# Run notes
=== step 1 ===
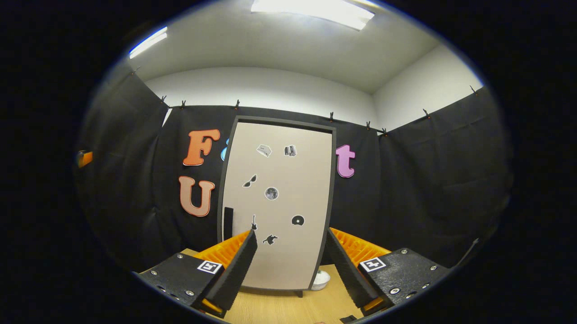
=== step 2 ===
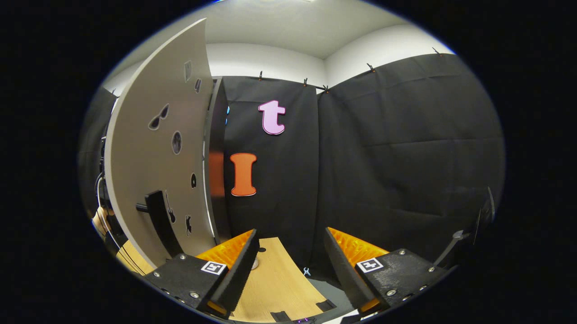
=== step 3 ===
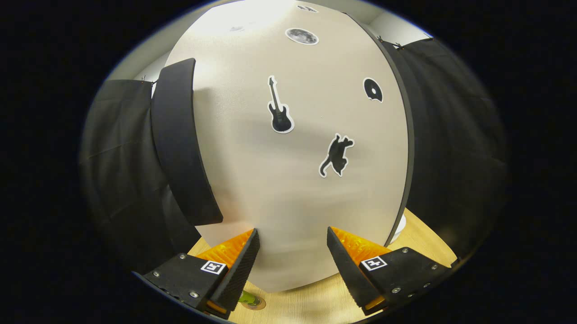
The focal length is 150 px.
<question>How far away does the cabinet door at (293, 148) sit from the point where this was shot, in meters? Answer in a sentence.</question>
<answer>The distance between the lens and the cabinet door at (293, 148) is 0.13 metres.</answer>
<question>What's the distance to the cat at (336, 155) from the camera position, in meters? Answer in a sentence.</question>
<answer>The camera is separated from the cat at (336, 155) by 0.14 metres.</answer>
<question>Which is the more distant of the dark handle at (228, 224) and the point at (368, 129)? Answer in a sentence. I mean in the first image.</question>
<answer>For the dark handle at (228, 224) versus the point at (368, 129), the deeper object is the point at (368, 129).</answer>
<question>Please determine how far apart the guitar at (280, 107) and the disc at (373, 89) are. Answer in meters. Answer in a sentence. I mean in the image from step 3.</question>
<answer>The distance from the guitar at (280, 107) to the disc at (373, 89) is 0.12 metres.</answer>
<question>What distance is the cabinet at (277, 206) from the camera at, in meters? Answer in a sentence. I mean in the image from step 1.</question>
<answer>Measured from the camera, the cabinet at (277, 206) is 0.43 metres away.</answer>
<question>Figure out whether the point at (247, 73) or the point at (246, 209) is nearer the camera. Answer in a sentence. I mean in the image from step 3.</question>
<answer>Checking the point at (246, 209) against the point at (247, 73), the one with less depth is the point at (247, 73).</answer>
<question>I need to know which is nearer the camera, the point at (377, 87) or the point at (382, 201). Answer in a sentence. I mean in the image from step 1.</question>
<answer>Between the point at (382, 201) and the point at (377, 87), the nearer to the camera turns out to be the point at (382, 201).</answer>
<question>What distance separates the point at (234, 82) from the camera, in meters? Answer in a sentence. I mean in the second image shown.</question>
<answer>From the lens, the point at (234, 82) is about 0.73 metres away.</answer>
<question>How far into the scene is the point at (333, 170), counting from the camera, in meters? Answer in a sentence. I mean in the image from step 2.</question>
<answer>Relative to the camera, the point at (333, 170) sits at a depth of 0.85 metres.</answer>
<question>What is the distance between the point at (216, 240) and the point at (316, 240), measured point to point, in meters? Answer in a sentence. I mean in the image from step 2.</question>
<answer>The estimated distance from the point at (316, 240) to the point at (216, 240) is 0.79 metres.</answer>
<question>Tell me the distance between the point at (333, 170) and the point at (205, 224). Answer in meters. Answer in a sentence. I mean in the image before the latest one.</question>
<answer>Measured point to point, the point at (333, 170) and the point at (205, 224) are 0.75 metres apart.</answer>
